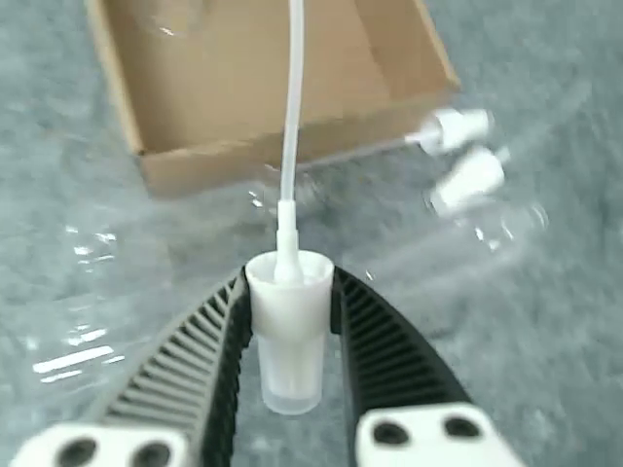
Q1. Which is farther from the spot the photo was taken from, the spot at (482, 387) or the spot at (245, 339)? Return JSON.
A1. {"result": "spot at (482, 387)"}

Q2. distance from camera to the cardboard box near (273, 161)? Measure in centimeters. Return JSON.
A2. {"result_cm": 21.9}

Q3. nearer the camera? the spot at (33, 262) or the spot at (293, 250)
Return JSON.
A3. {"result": "spot at (293, 250)"}

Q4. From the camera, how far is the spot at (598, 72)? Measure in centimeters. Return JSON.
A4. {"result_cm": 25.6}

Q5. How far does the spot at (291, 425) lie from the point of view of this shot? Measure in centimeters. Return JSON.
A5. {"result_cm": 19.9}

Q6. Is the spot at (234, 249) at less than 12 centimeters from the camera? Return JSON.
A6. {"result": false}

